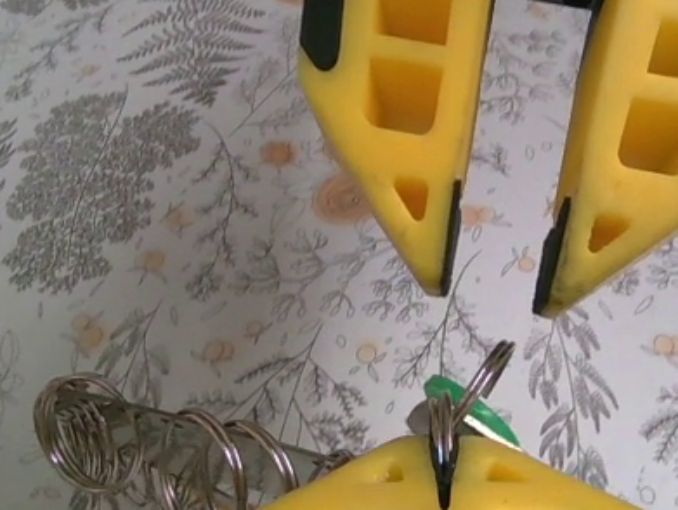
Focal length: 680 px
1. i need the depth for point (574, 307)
30.4 cm
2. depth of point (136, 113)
43.2 cm
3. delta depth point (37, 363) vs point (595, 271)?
23.6 cm
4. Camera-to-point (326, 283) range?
33.2 cm
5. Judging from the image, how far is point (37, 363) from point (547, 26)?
36.1 cm
